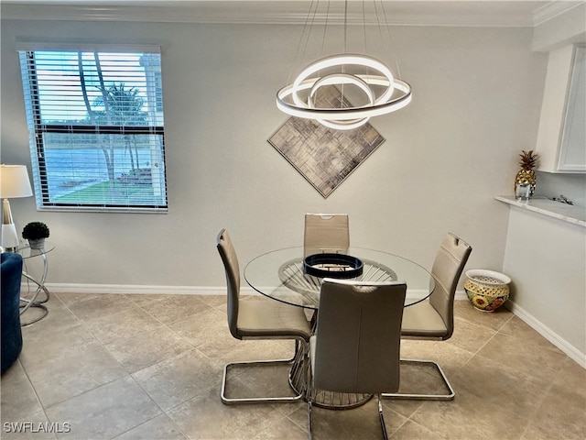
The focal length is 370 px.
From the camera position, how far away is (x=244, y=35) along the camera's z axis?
3180mm

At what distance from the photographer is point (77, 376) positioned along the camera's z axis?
2.35 metres

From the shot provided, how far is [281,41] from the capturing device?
3191 mm

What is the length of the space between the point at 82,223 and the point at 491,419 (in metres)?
3.58

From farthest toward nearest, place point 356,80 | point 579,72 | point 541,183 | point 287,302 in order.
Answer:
point 541,183
point 579,72
point 356,80
point 287,302

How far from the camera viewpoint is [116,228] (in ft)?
11.6

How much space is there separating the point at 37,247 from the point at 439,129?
11.8ft

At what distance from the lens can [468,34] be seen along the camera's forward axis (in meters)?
3.17

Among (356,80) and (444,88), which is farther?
(444,88)

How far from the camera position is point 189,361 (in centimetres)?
255

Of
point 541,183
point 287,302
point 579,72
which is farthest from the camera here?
point 541,183

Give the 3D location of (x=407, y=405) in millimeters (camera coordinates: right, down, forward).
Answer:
(670, 1081, 2162)

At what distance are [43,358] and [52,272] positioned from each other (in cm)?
133

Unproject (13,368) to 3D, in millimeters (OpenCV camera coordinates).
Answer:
(-1806, 961, 2395)

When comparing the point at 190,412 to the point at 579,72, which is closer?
the point at 190,412

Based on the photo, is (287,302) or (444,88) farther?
(444,88)

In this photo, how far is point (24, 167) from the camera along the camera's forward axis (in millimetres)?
2969

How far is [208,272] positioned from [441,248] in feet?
7.24

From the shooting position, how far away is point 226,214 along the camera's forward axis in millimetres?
3508

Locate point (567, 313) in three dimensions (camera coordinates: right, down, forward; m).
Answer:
(2.03, 0.69, 2.74)

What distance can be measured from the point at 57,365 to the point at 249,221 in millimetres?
1832

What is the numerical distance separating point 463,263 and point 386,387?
0.82m

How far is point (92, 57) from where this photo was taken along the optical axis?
3.22 metres
